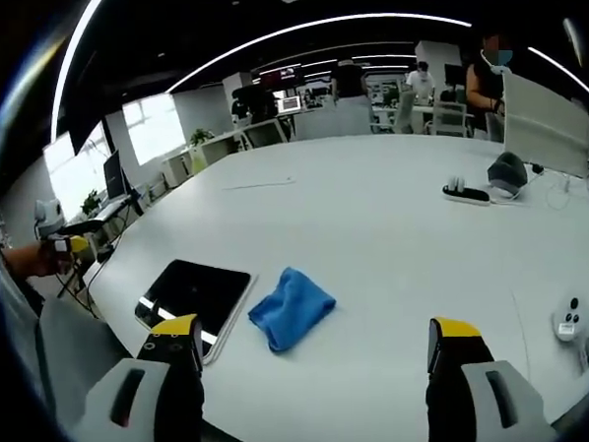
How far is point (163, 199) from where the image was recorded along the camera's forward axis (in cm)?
93.4

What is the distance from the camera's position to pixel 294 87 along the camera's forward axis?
270.3 centimetres

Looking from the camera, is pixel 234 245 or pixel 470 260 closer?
pixel 470 260

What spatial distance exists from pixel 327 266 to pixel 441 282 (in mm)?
167

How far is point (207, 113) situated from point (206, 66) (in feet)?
5.322

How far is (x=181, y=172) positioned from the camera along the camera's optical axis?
13.941ft

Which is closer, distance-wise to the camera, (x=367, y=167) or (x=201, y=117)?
(x=367, y=167)

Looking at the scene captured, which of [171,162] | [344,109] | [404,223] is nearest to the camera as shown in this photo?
[404,223]

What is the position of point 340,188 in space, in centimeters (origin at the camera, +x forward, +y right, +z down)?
(50.5, 11.4, -8.2)

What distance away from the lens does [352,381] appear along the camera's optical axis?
15.0 cm

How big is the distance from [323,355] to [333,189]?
40.0 cm

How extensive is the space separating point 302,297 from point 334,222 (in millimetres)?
187

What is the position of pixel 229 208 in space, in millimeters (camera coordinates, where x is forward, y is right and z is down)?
(566, -185, -37)

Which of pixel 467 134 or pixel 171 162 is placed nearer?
pixel 467 134

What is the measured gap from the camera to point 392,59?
3.516 metres

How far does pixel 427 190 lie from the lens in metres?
0.407

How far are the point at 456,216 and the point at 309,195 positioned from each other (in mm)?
340

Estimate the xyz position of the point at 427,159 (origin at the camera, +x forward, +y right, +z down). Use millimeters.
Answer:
(561, 437, -206)

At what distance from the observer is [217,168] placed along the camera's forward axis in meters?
1.104

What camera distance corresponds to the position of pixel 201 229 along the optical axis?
0.497 meters

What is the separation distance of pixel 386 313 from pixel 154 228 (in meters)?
0.732

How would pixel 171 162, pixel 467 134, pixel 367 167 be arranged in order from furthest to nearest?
pixel 171 162 > pixel 467 134 > pixel 367 167

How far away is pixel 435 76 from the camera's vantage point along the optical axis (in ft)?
8.513
